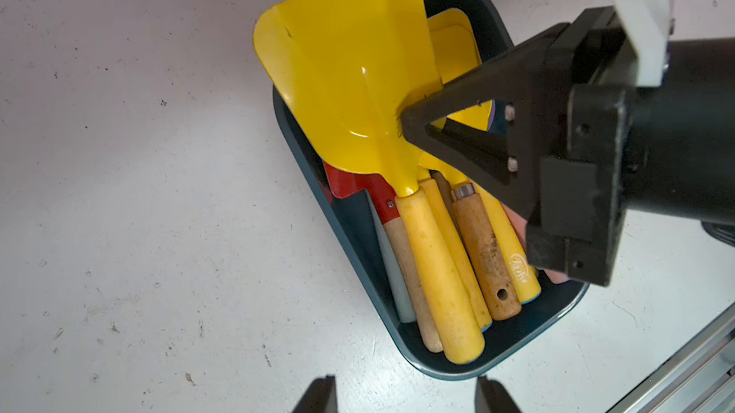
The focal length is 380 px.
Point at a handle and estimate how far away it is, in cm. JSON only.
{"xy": [444, 288], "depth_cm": 23.9}
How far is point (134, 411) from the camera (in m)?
0.28
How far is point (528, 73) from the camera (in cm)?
12.5
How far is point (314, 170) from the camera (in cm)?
24.8
